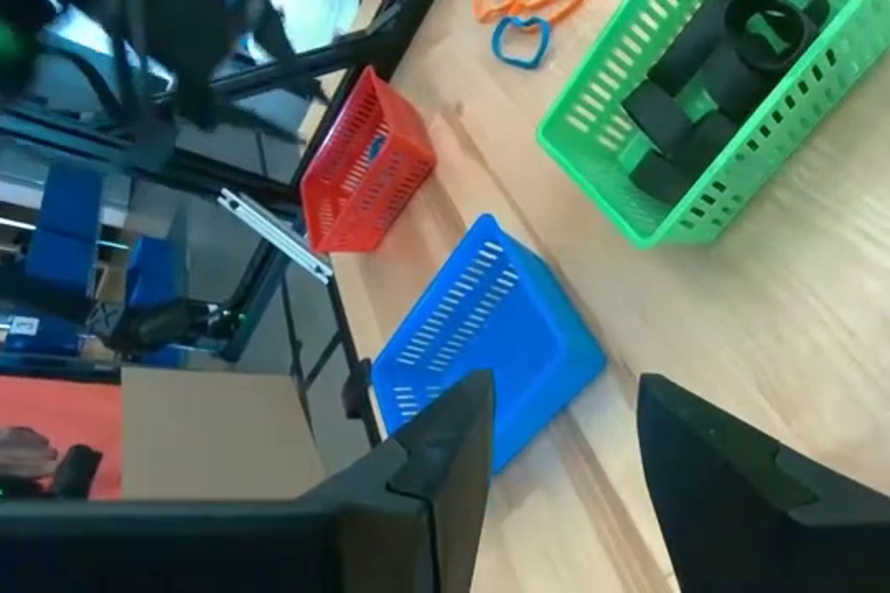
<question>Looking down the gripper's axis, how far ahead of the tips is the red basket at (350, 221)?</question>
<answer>379 mm</answer>
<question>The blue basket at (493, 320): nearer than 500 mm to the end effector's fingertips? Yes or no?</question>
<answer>Yes</answer>
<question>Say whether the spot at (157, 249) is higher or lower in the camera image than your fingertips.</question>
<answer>Higher</answer>
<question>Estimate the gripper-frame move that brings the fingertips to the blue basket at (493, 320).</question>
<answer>Left: 29 mm, then down: 89 mm, then forward: 249 mm</answer>
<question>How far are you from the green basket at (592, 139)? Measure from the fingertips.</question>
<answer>229 mm</answer>
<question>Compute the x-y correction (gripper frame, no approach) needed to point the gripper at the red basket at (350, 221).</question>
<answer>Left: 164 mm, then down: 47 mm</answer>
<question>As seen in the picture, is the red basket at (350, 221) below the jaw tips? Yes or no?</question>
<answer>No</answer>
